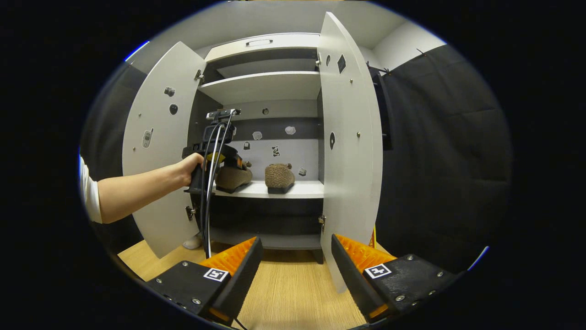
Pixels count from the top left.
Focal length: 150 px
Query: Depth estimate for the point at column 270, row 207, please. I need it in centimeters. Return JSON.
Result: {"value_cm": 69.1}
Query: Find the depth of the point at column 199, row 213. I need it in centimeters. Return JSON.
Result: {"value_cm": 46.9}
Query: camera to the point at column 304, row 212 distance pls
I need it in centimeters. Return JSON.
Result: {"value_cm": 69.4}
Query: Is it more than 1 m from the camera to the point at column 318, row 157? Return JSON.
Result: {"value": false}
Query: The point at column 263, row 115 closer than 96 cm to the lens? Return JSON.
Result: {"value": true}
